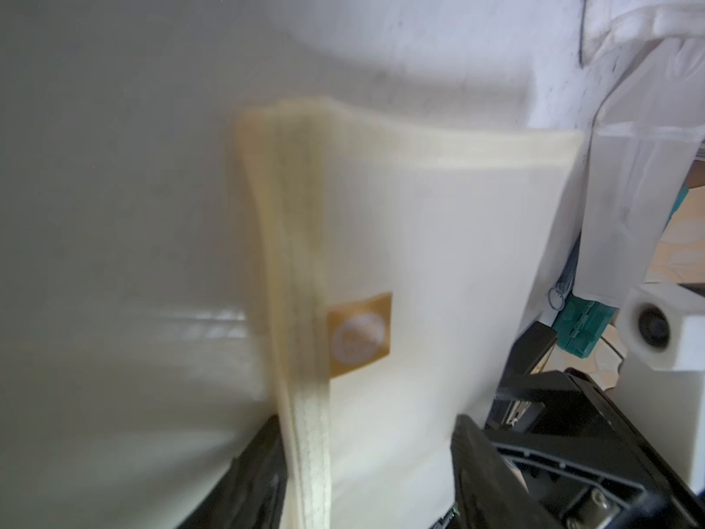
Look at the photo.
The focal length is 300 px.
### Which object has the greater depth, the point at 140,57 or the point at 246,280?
point at 246,280

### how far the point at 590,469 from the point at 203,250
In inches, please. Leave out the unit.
7.6

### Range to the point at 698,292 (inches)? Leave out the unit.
5.9

